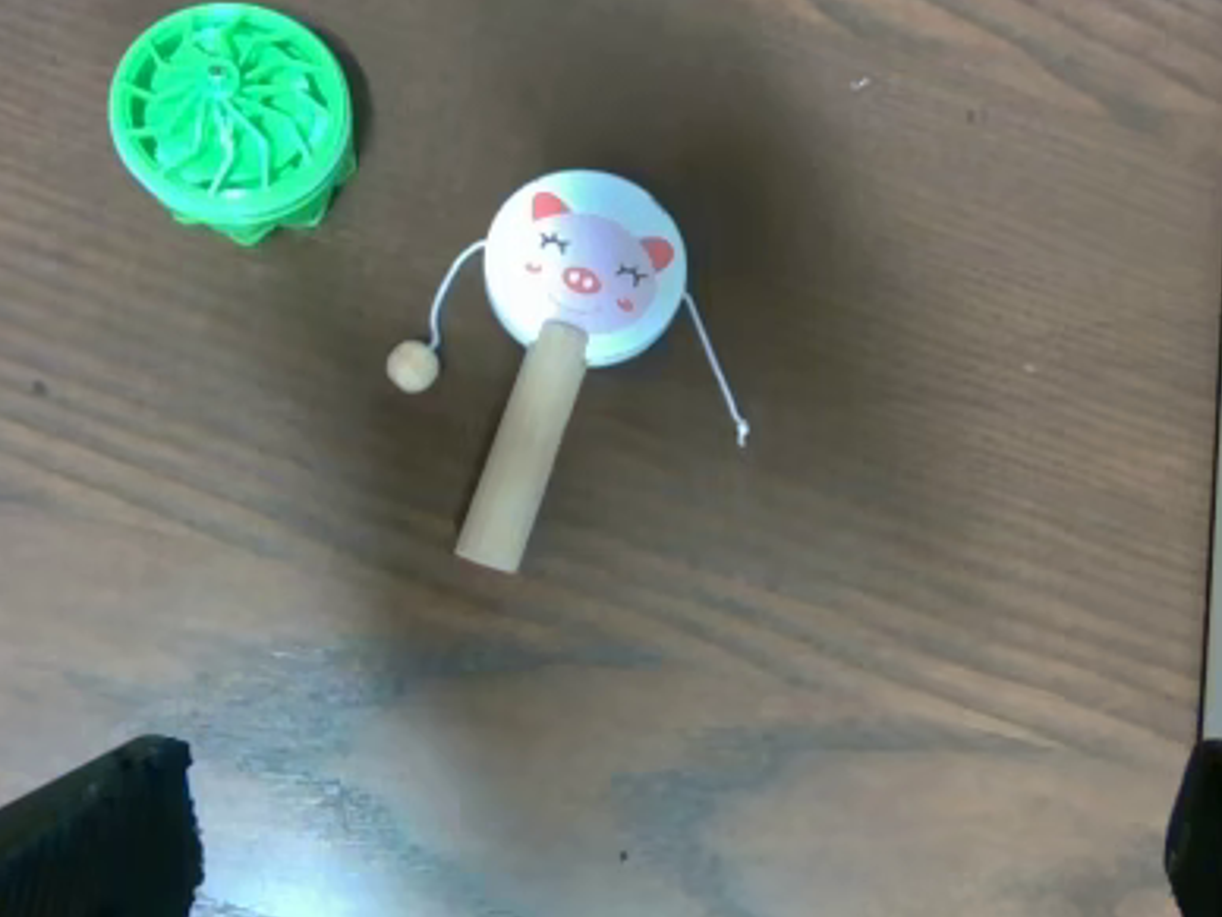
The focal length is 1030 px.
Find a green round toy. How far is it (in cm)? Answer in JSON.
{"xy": [231, 102], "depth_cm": 22.6}
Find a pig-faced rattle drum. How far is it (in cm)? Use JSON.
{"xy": [587, 269], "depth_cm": 25.0}
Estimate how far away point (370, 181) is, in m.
0.26
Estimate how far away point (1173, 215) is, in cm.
29.9
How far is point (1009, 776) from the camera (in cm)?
25.8
